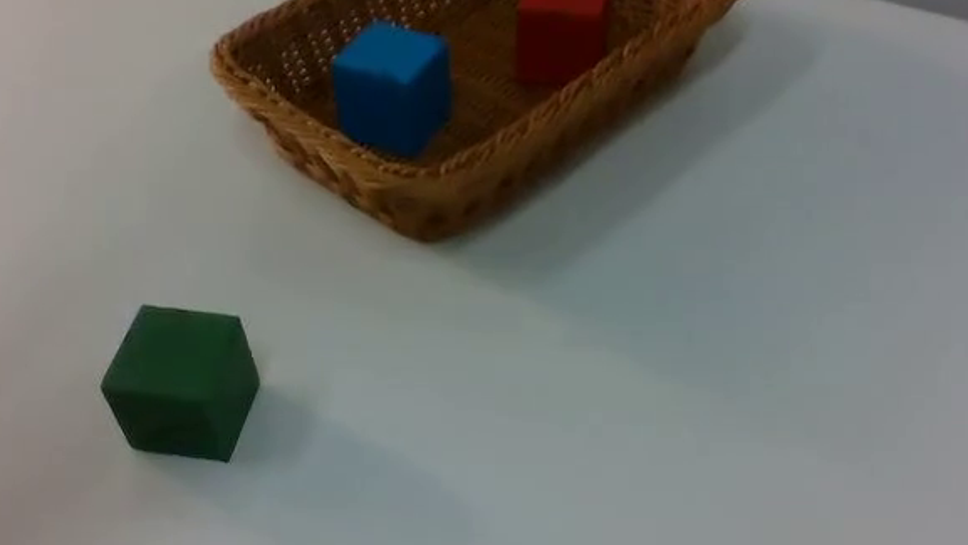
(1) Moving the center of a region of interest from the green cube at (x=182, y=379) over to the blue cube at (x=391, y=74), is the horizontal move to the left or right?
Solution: right
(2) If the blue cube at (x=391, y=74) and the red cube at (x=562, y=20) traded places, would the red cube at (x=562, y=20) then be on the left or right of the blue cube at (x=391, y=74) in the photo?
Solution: left
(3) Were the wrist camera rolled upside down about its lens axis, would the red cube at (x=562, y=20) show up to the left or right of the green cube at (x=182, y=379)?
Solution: left
